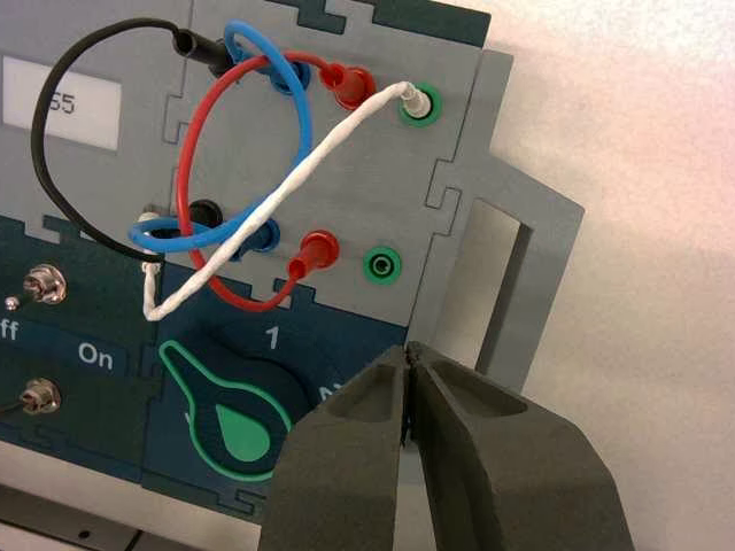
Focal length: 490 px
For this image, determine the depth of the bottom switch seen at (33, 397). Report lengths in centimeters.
21.9 cm
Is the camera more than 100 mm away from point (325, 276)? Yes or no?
Yes
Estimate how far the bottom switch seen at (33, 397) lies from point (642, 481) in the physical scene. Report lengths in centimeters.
32.4 cm
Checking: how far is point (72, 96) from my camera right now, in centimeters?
18.7 cm
